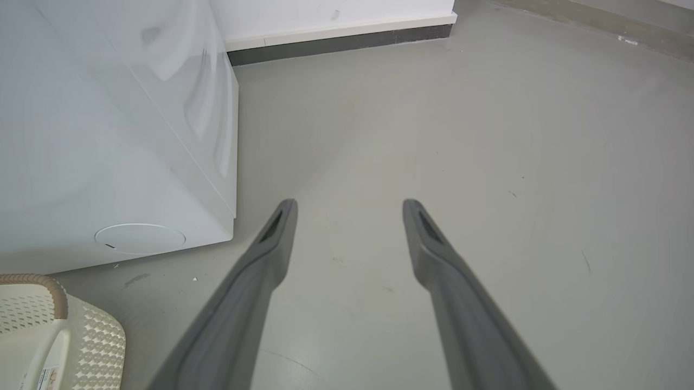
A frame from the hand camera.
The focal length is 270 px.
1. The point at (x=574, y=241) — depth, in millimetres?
Its depth is about 467 millimetres.
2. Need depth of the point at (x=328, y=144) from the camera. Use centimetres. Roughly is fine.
62 centimetres from the camera.
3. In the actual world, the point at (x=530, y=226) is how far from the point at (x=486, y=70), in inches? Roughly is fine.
Around 20 inches, point to point.
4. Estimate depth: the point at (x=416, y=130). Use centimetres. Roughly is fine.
64 centimetres.
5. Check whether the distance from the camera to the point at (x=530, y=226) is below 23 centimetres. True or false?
False.
